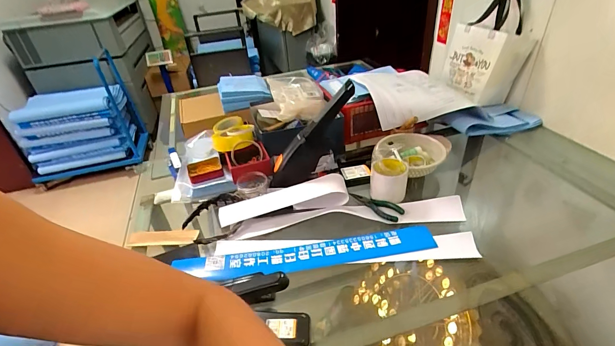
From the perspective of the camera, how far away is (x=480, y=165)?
1475 millimetres

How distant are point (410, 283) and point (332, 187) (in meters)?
0.822

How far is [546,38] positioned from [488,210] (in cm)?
84.1

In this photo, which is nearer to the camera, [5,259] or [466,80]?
[5,259]

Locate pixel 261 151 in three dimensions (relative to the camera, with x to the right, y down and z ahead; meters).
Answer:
(-0.143, -0.065, 0.993)

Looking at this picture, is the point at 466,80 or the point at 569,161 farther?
the point at 466,80

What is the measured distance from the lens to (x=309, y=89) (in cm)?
117.5

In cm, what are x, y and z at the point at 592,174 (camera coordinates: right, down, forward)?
(82.8, 0.3, 93.6)

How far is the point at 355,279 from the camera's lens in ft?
4.782

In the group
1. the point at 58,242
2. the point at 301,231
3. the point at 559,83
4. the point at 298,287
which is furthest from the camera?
the point at 298,287

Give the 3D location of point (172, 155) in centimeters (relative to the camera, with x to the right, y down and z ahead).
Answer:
(-44.6, -5.8, 106.8)

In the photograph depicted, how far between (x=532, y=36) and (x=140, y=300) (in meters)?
1.340

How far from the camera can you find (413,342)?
1218 mm

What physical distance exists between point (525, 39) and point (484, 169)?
603 millimetres

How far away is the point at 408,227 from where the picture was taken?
78.4cm

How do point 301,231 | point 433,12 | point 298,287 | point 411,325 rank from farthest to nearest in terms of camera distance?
point 433,12 > point 298,287 > point 301,231 > point 411,325

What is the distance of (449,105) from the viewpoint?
1.031 meters

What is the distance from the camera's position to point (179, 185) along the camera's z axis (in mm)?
942

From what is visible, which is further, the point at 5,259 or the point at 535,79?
the point at 535,79

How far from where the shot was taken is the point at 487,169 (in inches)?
58.20

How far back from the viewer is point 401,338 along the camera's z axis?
113.1 centimetres

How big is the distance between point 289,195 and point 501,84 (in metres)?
0.908

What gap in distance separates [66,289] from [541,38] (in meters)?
1.386
